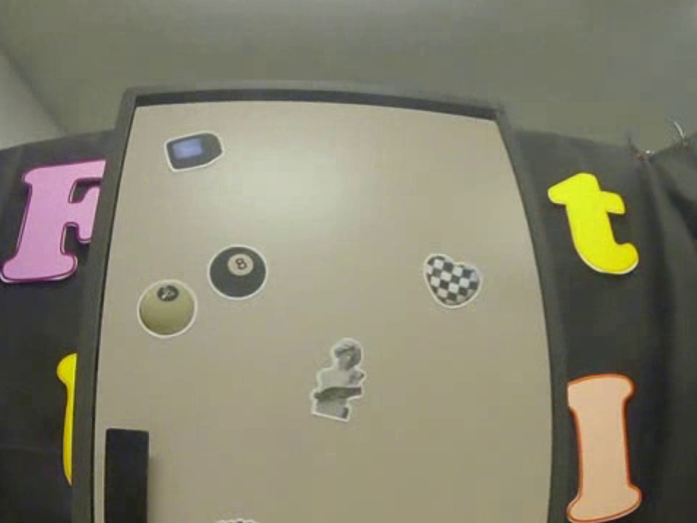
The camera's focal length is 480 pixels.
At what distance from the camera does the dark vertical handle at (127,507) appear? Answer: Relative to the camera, the dark vertical handle at (127,507) sits at a depth of 26.1 centimeters.
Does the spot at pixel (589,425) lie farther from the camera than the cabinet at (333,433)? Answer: Yep.
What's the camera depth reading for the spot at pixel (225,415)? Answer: The depth of the spot at pixel (225,415) is 31.3 centimeters.
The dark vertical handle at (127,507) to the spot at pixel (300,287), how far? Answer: Going straight from the dark vertical handle at (127,507) to the spot at pixel (300,287) covers 22.8 centimeters.
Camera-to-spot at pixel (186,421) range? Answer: In this image, the depth of the spot at pixel (186,421) is roughly 30.6 centimeters.
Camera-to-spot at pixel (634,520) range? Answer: The spot at pixel (634,520) lies at roughly 76.0 centimeters from the camera.
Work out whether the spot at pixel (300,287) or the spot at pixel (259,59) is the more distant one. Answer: Looking at the spot at pixel (300,287) and the spot at pixel (259,59), the one further back is the spot at pixel (259,59).
